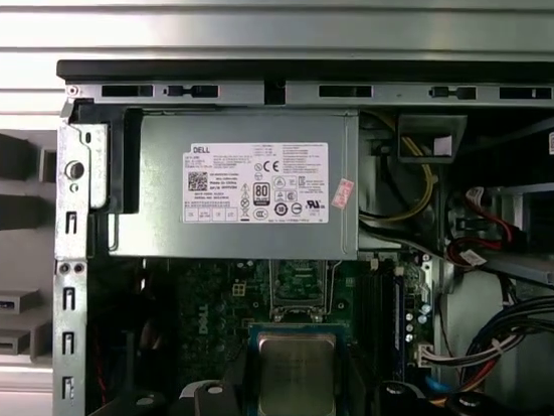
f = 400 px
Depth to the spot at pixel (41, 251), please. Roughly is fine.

366 millimeters

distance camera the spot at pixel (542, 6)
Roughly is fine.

367 millimeters

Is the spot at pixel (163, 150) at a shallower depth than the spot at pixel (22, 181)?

Yes

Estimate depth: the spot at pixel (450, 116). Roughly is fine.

210 millimeters

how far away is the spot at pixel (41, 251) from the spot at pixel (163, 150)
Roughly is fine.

232 millimeters

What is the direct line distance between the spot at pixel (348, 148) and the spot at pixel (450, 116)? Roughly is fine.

57 millimeters

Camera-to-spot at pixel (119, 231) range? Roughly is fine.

212 millimeters

